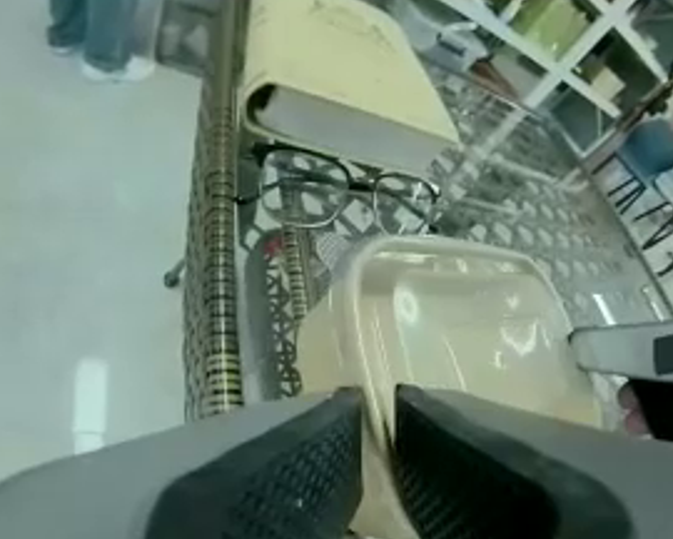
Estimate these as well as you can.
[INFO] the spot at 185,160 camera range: 1007 millimetres
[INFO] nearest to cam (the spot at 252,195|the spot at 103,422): the spot at 252,195
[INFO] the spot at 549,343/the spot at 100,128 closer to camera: the spot at 549,343
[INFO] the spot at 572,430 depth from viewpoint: 79 millimetres
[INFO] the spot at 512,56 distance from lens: 2002 millimetres
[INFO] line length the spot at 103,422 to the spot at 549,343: 794 millimetres
